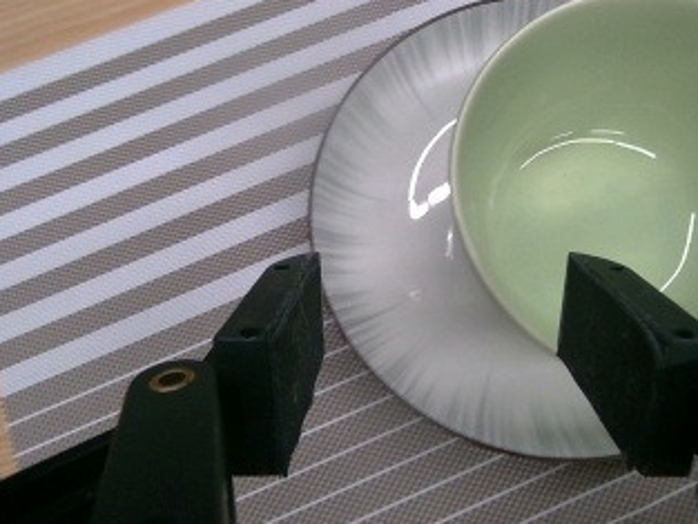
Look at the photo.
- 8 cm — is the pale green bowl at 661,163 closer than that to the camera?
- No
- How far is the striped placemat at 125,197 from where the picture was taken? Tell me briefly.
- It's about 23.1 cm away.
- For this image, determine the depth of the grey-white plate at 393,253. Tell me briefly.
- It's roughly 20.0 cm from the lens.
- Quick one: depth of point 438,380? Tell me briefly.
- The camera is 17.7 cm from point 438,380.
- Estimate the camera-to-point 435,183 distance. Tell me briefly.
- It's 20.6 cm away.
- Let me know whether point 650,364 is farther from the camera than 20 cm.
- No
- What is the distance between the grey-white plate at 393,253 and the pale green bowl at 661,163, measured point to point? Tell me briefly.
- Straight line: 11.4 cm.
